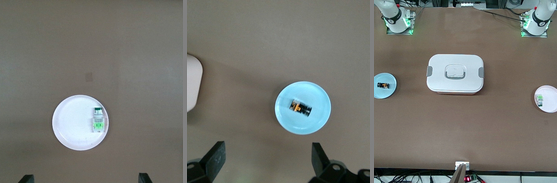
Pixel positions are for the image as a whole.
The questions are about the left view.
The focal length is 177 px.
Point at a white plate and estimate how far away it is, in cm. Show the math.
Location: (70, 129)
Endpoints: (52, 122), (108, 122)
Size in the image = 108 - 52 = 56 px
True size ≈ 18.8 cm
Depth = focal length * true size / size in the image = 177 * 18.8 / 56 = 59.4 cm
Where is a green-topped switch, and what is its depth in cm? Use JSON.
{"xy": [97, 120], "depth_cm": 56.8}
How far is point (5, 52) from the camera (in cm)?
56.3
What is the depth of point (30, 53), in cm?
56.6
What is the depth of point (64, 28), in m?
0.562
